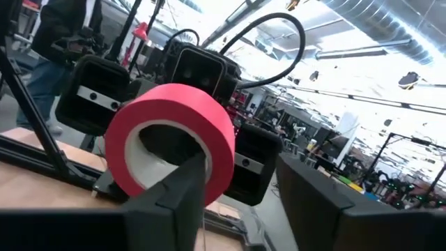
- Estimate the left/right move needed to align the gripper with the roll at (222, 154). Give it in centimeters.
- left 1.1 cm
